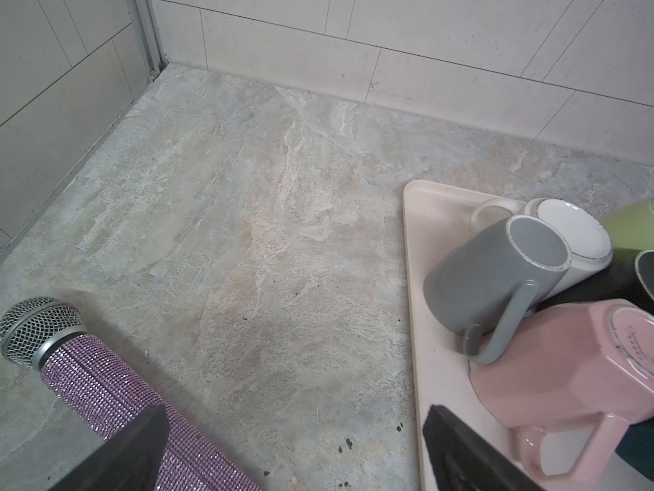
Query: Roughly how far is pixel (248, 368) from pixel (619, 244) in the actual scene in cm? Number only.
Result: 34.1
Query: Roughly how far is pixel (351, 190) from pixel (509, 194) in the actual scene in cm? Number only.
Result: 24.7
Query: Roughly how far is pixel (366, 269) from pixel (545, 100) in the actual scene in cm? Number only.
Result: 47.6
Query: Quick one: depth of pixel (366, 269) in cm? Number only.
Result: 32.0
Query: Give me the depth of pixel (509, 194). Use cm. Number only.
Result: 45.1
